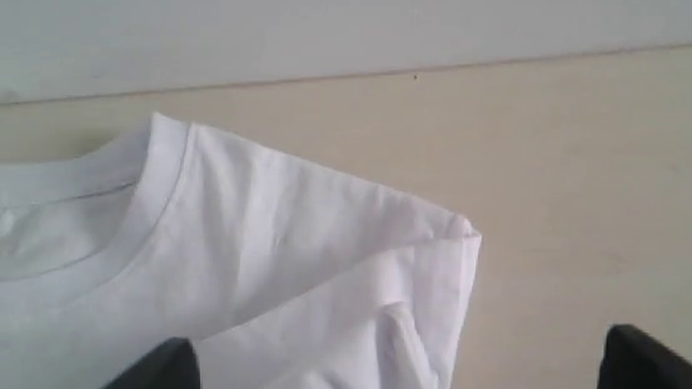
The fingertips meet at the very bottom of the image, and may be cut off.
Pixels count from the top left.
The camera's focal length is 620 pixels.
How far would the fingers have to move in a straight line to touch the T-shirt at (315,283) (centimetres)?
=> About 16.0 centimetres from the T-shirt at (315,283).
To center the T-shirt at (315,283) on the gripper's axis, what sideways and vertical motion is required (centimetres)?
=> The gripper should go 3.7 centimetres left and 5.3 centimetres down.
